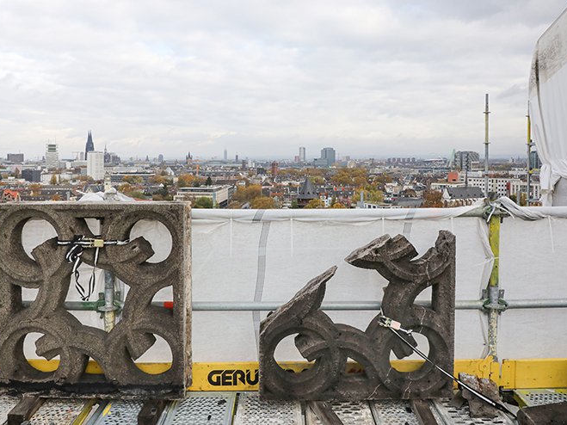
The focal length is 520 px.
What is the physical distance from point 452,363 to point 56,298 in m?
2.87

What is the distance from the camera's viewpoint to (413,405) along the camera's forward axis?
3582 mm

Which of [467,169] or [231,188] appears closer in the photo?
[467,169]

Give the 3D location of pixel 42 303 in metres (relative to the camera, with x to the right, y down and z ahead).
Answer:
(-1.72, 0.65, 3.64)

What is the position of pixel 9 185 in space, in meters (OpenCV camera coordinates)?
(-20.12, -1.98, 37.17)

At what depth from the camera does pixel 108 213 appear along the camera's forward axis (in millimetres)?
3636

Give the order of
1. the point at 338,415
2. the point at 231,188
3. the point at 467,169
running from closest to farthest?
the point at 338,415
the point at 467,169
the point at 231,188

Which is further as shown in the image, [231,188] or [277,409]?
[231,188]

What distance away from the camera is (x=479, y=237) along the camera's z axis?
3.98m

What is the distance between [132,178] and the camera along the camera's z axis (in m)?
55.2

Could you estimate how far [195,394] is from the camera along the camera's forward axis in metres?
3.79

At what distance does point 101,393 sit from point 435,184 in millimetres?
45531

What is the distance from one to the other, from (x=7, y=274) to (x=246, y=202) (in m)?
45.6

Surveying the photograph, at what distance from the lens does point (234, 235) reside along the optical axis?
391 centimetres

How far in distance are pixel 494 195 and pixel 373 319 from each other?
50.6 inches

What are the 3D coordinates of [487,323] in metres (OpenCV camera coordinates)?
(1.55, 0.84, 4.01)

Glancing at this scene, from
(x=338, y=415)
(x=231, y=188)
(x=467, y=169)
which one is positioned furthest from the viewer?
(x=231, y=188)

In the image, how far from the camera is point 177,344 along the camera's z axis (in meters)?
3.62

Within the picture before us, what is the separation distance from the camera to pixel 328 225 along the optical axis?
3941 millimetres

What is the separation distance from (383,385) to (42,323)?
2.45m

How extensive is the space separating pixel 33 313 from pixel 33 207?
76cm

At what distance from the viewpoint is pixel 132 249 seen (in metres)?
3.63
